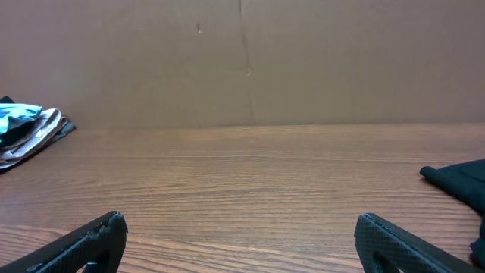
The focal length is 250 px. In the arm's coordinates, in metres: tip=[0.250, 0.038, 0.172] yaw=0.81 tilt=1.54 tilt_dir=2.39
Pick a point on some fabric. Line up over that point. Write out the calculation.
Fabric: at (458, 178)
Going straight down, the gripper lands: below the image
Gap right in the image ~ 0.303 m
Gap up in the image ~ 0.227 m
Image right, in the arm's axes = (cos(yaw), sin(yaw)) = (cos(0.81), sin(0.81)) = (0.689, 0.724)
Image up, in the arm's axes = (-sin(yaw), cos(yaw)) = (-0.724, 0.689)
Move = gap right * image right + gap up * image up = 0.303 * (0.689, 0.724) + 0.227 * (-0.724, 0.689) = (0.044, 0.376) m
Target = tip + move = (0.250, 0.038) + (0.044, 0.376) = (0.294, 0.414) m
Length of the move = sqrt(0.044**2 + 0.376**2) = 0.379 m
Lined up already (within 0.02 m)? 0.379 >= 0.02, so no
